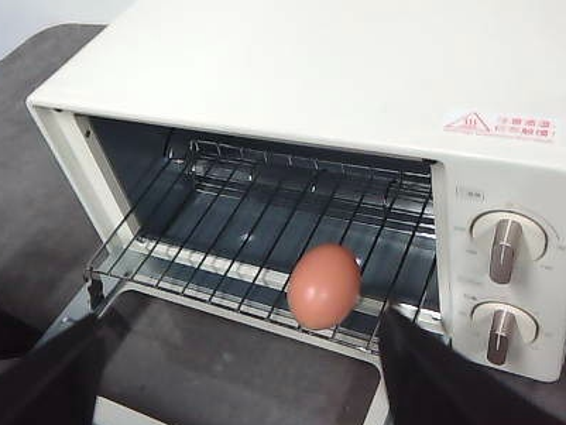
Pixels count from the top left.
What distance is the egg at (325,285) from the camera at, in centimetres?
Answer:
That's 39.8 cm.
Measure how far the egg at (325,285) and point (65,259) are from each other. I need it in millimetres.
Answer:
Close to 315 mm.
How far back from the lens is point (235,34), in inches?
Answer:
I'd say 17.4 in.
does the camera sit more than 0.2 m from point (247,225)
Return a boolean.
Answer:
true
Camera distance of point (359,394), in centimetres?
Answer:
Looks like 45.8 cm.
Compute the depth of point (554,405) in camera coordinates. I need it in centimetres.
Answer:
The depth is 43.1 cm.
